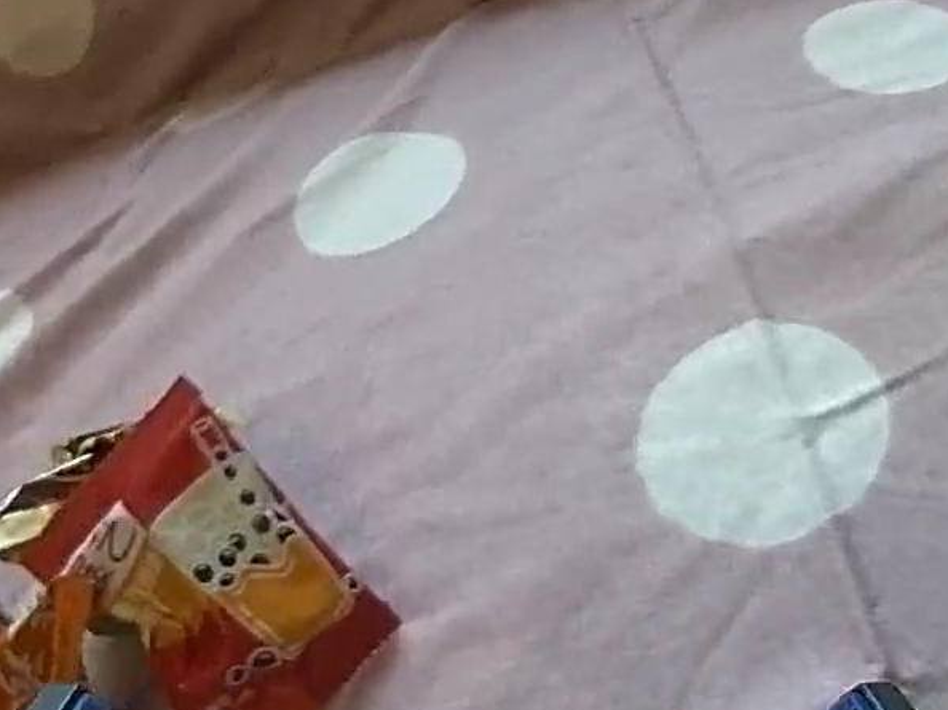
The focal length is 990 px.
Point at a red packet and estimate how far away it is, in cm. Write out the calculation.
Pixel: (256, 623)
Edges: (98, 468), (320, 705)
Apparent span = sqrt((320 - 98)^2 + (705 - 468)^2) = 325 px
Real span: about 7.9 cm
Depth = focal length * real span / apparent span = 990 * 7.9 / 325 = 24.1 cm
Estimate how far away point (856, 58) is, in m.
0.33
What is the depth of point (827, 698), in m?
0.19
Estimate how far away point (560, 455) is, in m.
0.26
